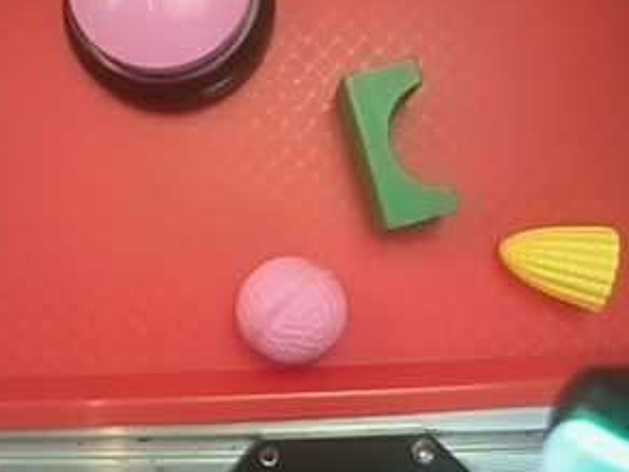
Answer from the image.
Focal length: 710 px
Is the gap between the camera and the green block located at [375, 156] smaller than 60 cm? yes
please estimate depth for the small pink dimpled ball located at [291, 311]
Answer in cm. about 25.7 cm
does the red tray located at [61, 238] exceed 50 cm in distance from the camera no
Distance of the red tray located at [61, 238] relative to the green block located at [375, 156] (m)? about 0.131 m
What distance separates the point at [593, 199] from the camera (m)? about 0.298 m
